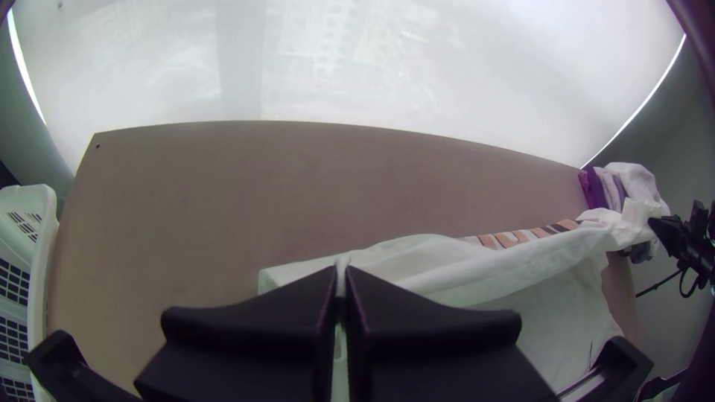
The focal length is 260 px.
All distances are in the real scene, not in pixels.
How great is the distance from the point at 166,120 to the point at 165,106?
3.4 cm

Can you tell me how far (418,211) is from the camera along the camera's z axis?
0.26 metres

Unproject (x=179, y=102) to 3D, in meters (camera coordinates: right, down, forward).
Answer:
(-0.309, -0.201, 0.398)

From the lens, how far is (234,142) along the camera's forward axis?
255mm

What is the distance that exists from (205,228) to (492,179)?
0.36 m

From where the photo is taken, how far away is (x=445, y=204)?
27.7 centimetres

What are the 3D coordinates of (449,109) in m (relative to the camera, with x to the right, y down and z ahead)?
(0.240, -0.212, 0.497)

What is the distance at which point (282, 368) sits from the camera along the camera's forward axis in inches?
1.46

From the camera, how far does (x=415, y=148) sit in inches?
12.23

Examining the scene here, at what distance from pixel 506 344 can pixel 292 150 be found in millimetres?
258

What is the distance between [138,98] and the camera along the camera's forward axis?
35.8 centimetres

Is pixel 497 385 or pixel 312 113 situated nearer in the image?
pixel 497 385

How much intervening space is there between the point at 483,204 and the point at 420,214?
4.14 inches

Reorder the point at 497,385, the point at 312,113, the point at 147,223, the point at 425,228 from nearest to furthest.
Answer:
the point at 497,385 → the point at 147,223 → the point at 425,228 → the point at 312,113

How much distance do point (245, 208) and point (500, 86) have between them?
23.06 inches

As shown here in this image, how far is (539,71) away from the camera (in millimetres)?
420

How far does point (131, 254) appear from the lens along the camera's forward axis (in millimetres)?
174

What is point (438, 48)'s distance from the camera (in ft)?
1.29

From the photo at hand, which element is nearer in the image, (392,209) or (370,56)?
(392,209)

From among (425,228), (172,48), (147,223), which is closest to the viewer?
(147,223)

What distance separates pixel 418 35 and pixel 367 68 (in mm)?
116

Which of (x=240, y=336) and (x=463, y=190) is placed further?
(x=463, y=190)

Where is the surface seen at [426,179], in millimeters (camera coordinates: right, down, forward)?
(102, -31, 289)
